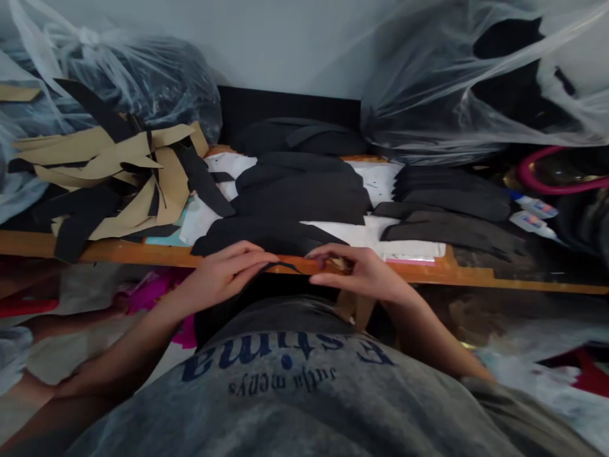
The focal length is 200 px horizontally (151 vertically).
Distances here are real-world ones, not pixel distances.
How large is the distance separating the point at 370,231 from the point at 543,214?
1.297 feet

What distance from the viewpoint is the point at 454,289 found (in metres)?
1.026

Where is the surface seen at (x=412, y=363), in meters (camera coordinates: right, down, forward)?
(0.105, 0.175, 0.204)

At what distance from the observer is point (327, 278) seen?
22.6 centimetres

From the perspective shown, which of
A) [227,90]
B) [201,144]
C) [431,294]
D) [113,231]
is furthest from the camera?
[431,294]

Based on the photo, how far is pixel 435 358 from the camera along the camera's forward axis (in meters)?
0.259

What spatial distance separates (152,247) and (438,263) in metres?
0.537

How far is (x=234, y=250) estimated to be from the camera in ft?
0.776

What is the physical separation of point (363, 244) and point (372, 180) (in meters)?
0.192

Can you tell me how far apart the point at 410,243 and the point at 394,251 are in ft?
0.134

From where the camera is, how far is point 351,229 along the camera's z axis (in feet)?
1.315

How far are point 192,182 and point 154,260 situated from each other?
0.208 meters

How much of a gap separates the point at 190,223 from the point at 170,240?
0.176ft

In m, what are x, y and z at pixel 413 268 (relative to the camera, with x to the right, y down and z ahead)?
(0.203, 0.100, 0.390)

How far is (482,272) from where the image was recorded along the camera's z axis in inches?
16.19

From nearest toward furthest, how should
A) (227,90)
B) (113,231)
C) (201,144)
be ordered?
(113,231) → (201,144) → (227,90)

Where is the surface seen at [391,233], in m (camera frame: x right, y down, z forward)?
(0.167, 0.012, 0.398)

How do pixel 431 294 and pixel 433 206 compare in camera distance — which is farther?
pixel 431 294

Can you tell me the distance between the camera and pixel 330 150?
1.486 feet

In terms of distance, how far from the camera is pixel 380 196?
1.437 ft

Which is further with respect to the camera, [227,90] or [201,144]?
[227,90]

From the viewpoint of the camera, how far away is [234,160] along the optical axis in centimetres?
42.4
